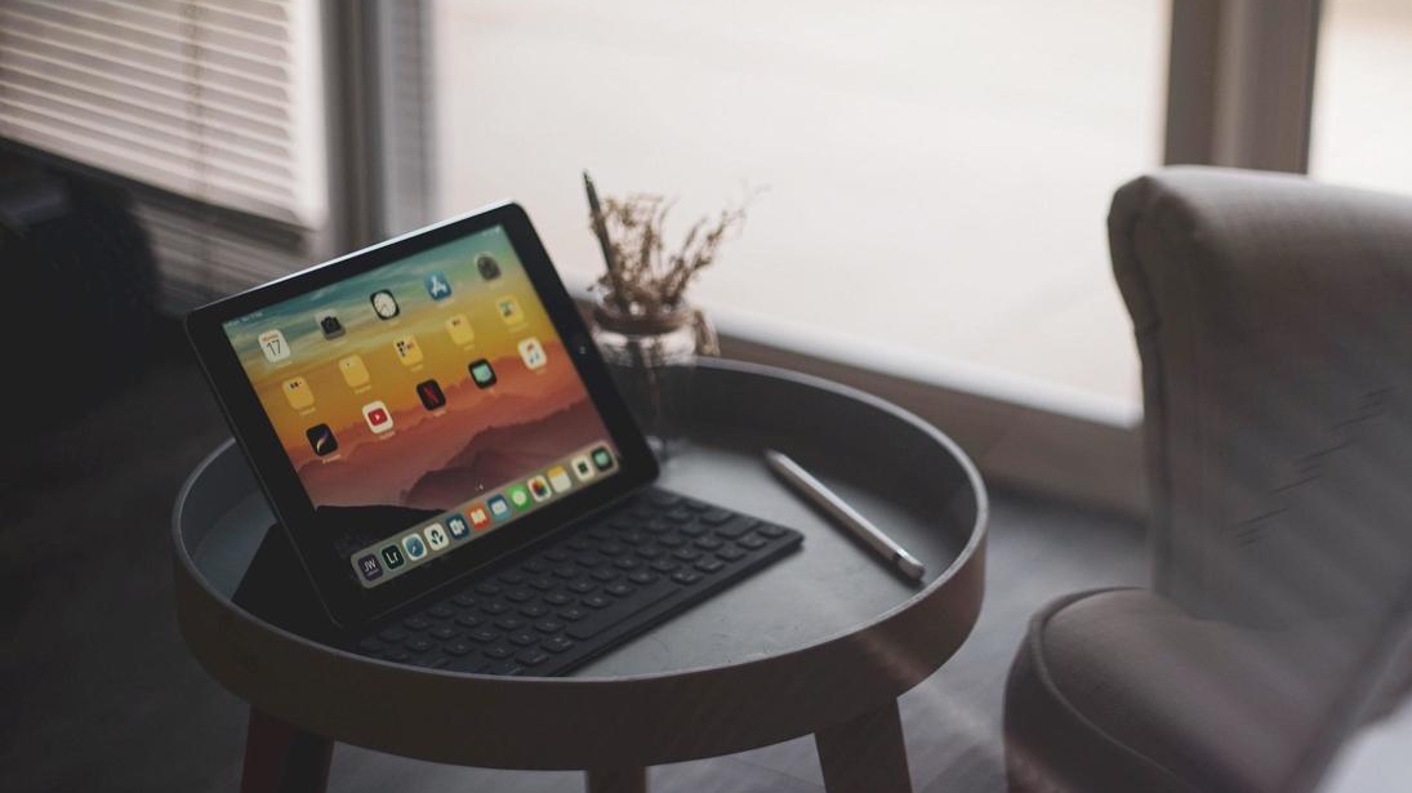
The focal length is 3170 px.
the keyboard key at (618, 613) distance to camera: 1.55 m
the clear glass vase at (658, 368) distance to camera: 1.71 m
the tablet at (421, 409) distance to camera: 1.61 m
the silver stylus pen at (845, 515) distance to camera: 1.66 m
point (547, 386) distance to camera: 1.66 m
